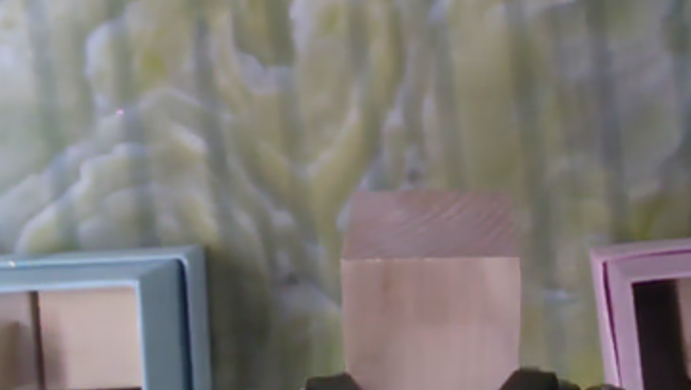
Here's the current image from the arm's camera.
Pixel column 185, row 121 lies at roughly 451 mm from the camera.
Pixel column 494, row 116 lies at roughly 430 mm from the camera.
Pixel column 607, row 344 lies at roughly 425 mm from the camera.
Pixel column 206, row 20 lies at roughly 443 mm from the camera.
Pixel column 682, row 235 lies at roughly 425 mm from the camera.
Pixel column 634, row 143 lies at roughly 422 mm from the camera.
